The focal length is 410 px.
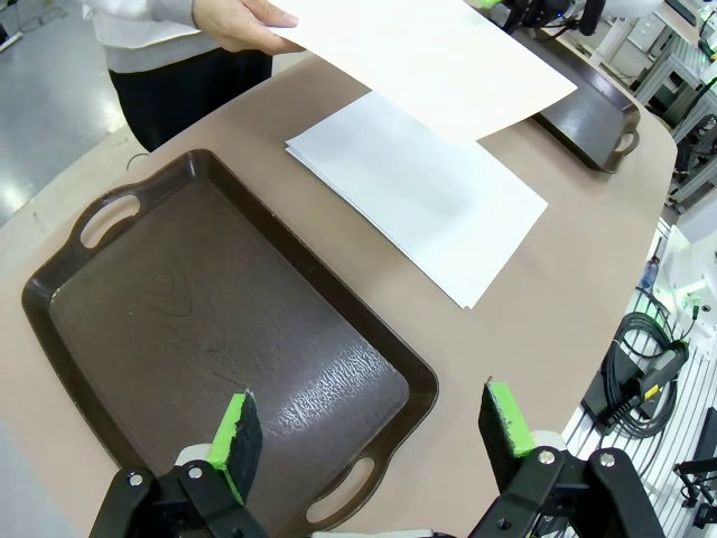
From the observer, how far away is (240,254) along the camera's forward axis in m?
0.422

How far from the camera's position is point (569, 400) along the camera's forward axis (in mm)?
422

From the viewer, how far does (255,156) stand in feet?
1.565

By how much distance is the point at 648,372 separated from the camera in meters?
0.573

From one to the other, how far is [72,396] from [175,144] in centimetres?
32.8

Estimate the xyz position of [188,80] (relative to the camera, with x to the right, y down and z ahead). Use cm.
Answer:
(-28.4, -32.6, 58.6)

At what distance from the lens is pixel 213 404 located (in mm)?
361

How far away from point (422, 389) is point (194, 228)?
29.9 cm

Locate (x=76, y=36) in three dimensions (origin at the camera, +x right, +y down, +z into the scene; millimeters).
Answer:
(-1647, -1393, 1656)

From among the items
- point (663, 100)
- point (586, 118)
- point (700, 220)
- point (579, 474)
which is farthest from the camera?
point (663, 100)

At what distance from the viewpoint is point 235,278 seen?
412mm

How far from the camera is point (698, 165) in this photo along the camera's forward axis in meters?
1.573

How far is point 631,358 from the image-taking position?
618mm

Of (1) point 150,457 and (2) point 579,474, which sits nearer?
(2) point 579,474

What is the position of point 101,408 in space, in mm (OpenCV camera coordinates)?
(-258, 135, 335)

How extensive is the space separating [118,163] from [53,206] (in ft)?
1.091

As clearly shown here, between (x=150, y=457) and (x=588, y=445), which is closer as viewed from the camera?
(x=150, y=457)

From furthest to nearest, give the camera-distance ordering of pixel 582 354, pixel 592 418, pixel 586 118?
pixel 586 118
pixel 592 418
pixel 582 354

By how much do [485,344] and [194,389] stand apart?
31.1 cm

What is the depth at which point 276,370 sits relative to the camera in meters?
0.384

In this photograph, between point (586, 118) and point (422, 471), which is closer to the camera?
point (422, 471)

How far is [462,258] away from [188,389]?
33.4 cm

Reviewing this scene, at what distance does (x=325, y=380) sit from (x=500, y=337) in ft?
0.664
